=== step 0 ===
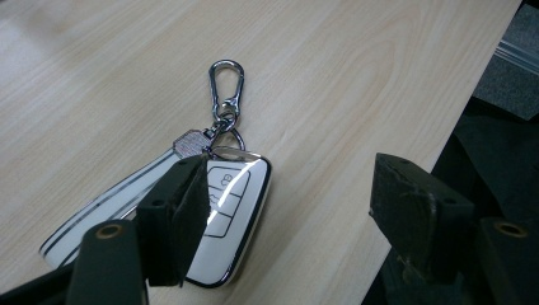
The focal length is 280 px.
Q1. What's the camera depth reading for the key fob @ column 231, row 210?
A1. Roughly 13.0cm

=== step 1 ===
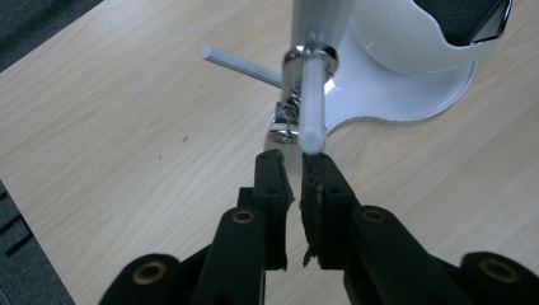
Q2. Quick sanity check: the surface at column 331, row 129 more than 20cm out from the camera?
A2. Yes

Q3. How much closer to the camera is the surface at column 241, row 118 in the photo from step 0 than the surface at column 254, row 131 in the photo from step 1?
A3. 14.0cm

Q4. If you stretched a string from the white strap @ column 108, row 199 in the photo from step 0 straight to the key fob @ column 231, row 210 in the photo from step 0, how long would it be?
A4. Roughly 5.7cm

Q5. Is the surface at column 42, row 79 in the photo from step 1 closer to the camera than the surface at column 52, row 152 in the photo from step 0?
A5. No

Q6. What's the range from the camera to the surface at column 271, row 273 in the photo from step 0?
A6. Roughly 13.4cm

